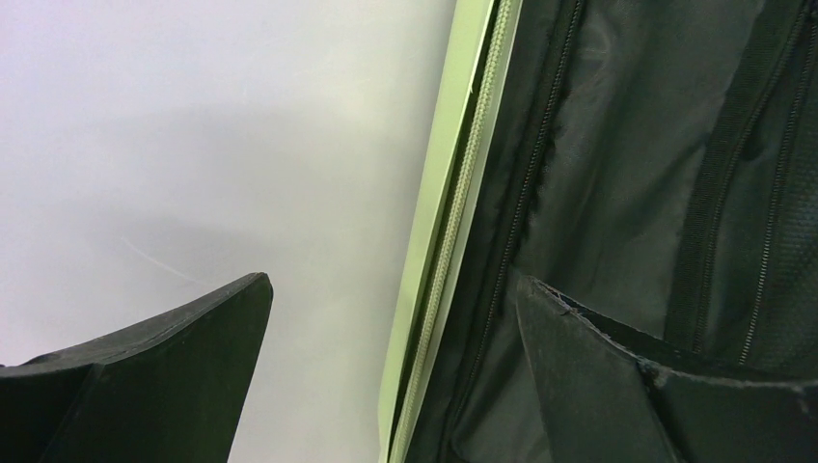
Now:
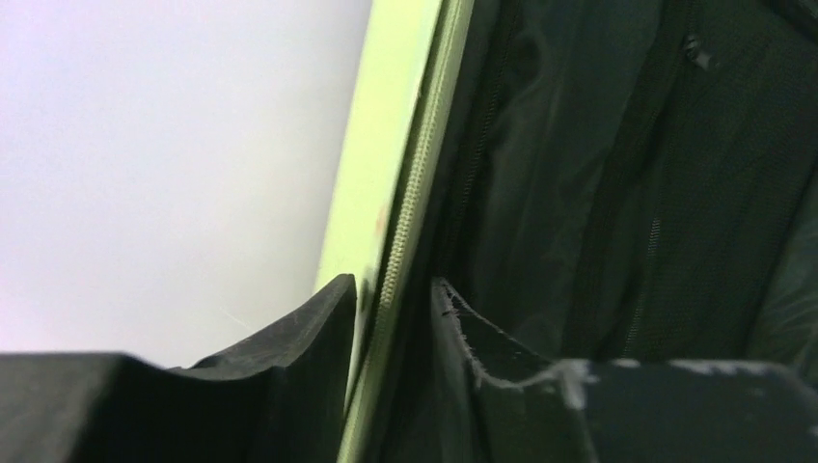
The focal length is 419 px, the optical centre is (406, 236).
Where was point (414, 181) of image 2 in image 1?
moved
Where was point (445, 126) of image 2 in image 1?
moved
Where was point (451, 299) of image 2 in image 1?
on the gripper
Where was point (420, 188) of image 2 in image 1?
moved
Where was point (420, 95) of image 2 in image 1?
moved
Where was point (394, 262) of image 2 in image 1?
moved
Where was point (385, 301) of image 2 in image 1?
moved
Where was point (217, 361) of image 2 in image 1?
on the gripper
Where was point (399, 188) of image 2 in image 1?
moved
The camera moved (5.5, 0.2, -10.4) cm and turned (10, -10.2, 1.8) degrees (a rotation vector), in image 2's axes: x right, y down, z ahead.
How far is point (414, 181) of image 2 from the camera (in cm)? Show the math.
Match in image 1: it moved, so can't triangulate
Estimated depth ≈ 12.1 cm
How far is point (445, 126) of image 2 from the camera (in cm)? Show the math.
Match in image 1: it moved, so can't triangulate
Estimated depth ≈ 12.0 cm
